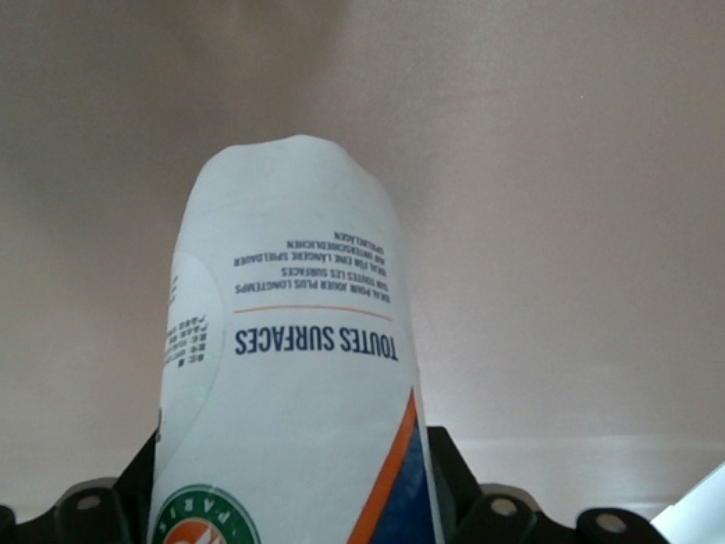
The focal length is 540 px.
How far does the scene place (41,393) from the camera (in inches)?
19.43

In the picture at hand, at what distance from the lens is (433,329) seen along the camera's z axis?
42.0cm

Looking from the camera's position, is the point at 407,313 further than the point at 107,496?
Yes

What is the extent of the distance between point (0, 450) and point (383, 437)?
2.171 ft

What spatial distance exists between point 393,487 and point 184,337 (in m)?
0.060

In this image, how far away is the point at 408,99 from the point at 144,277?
0.720 ft

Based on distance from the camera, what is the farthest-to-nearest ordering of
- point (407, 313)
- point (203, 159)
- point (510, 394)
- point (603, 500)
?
point (603, 500) > point (510, 394) > point (203, 159) > point (407, 313)

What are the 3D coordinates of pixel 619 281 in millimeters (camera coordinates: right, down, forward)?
(177, 7, 378)

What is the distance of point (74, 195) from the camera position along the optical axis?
30.5 centimetres

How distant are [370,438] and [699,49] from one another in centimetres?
24.0

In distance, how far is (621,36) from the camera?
24.0cm

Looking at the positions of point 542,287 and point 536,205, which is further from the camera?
point 542,287

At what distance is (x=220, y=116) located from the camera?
0.267m

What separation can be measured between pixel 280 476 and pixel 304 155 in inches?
3.52

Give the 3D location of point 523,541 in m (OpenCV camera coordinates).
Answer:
(0.031, 0.052, 0.106)

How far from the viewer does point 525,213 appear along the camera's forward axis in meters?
0.324

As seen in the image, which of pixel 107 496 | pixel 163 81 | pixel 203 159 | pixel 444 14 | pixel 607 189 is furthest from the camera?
pixel 607 189

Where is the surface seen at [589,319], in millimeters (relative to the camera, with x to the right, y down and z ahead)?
(170, 35, 412)

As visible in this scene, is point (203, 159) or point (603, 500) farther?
point (603, 500)

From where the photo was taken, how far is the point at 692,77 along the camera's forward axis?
25.7 cm

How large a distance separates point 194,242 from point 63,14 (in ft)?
0.511

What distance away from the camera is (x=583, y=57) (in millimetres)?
247

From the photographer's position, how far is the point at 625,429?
0.572 meters
